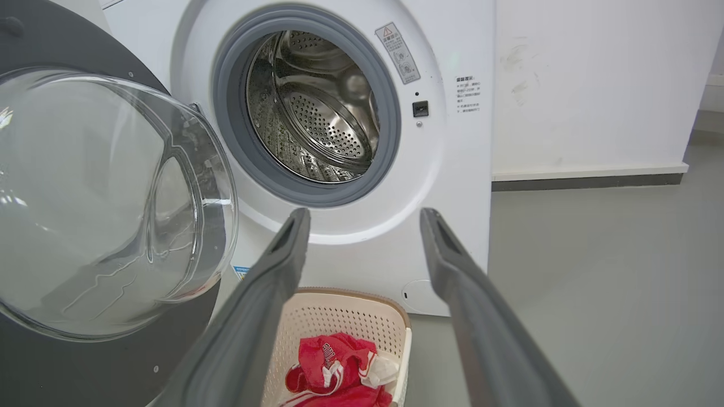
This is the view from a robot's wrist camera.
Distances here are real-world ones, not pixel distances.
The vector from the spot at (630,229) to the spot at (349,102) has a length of 87.9 cm.
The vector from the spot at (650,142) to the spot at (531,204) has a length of 39.1 cm.
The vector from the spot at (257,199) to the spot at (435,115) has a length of 40.3 cm.
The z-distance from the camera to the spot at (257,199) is 60.4 cm.
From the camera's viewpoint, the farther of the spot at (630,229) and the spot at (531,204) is the spot at (531,204).
